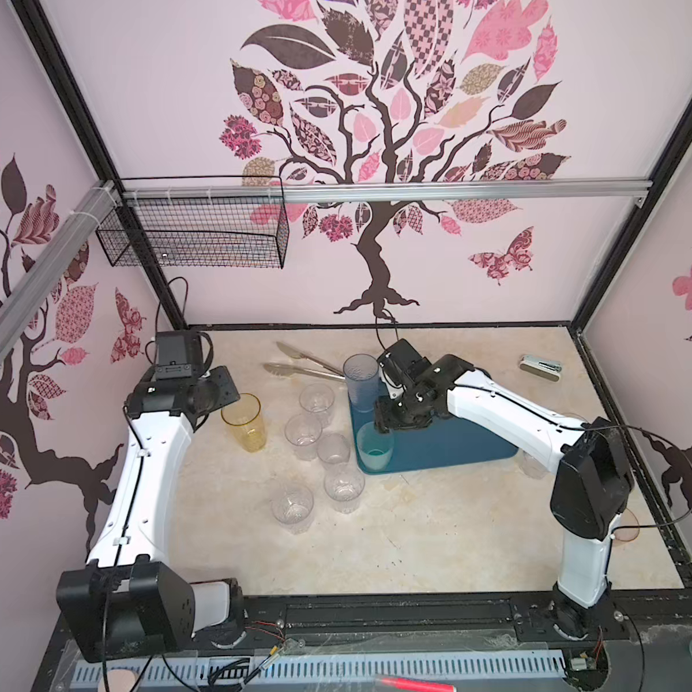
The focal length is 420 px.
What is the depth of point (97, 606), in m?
0.428
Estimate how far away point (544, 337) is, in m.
1.209
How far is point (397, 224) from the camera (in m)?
1.036
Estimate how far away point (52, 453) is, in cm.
76.0
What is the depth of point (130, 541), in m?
0.413
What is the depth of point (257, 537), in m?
0.867
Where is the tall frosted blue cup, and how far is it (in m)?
(361, 370), 1.012 m
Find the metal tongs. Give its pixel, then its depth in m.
(309, 365), 1.137 m
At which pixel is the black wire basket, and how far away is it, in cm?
(243, 233), 81.7 cm
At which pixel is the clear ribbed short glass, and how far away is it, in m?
(292, 505), 0.886 m
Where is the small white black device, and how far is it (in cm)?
(551, 370), 110.9 cm
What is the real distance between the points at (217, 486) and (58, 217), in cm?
61.4
